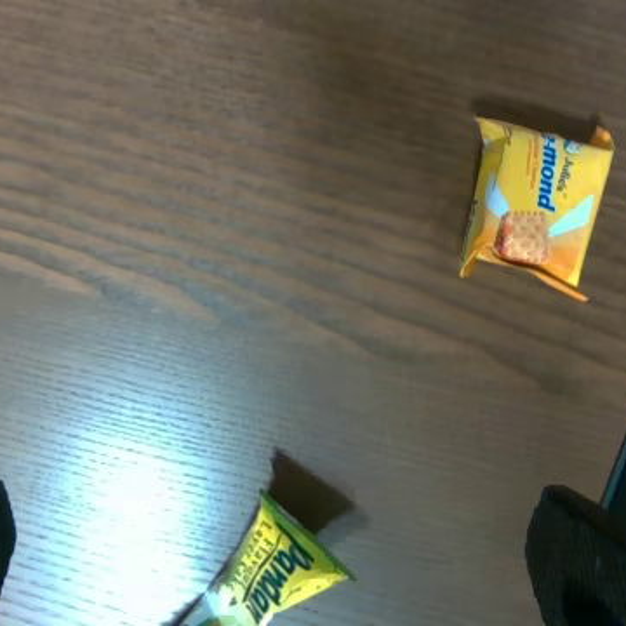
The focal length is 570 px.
left or right of the jaws: the orange-yellow packet at pixel (x=539, y=200)
=> Right.
Report the distance the green-yellow packet at pixel (x=280, y=571) lies ahead of the fingertips along the gripper's heading. (in centimeters)
=> 10.3 cm.
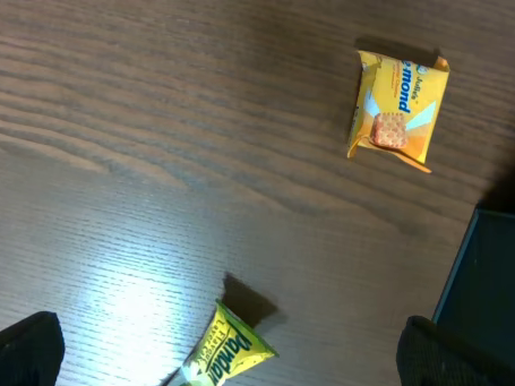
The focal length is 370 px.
left or right of the jaws: the yellow biscuit packet at pixel (x=396, y=104)
=> Right.
Report the distance the yellow biscuit packet at pixel (x=396, y=104) lies ahead of the fingertips along the gripper's heading. (in centimeters)
=> 16.9 cm.
